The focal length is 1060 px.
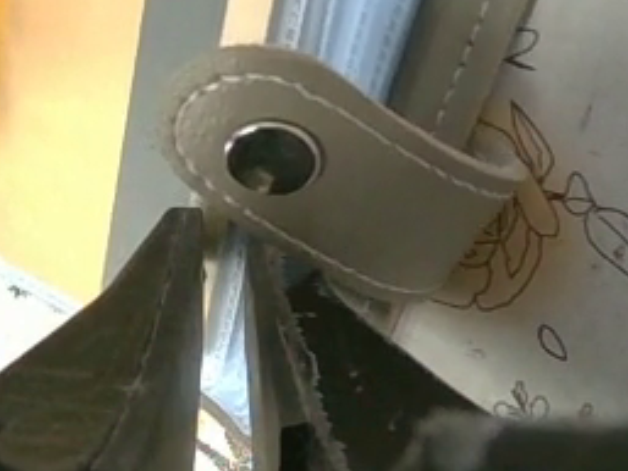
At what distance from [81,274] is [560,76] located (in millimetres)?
79

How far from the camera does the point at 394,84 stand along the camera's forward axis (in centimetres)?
13.5

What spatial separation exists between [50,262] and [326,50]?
0.201ft

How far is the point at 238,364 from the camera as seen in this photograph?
0.525ft

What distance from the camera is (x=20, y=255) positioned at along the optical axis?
170mm

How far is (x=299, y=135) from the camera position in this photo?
0.124m

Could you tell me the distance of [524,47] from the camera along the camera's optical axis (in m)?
0.129

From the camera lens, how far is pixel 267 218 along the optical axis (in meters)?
0.129

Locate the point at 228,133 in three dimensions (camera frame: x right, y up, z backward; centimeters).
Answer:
(-1.0, 1.2, -12.5)

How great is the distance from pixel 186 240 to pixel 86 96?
3.6cm

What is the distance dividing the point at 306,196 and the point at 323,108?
11 mm

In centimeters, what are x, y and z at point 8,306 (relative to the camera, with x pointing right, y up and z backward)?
(-5.9, -1.4, -20.4)

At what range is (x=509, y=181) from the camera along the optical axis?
0.130m

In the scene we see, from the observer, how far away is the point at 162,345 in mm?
102

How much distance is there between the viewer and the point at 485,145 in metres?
0.135

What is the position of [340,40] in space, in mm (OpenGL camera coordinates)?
(3, 25, -133)
